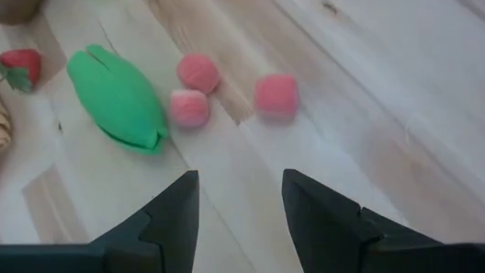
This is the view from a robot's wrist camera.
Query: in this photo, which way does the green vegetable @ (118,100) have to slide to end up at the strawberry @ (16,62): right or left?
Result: Left.
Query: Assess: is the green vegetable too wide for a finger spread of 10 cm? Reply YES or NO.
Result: NO.
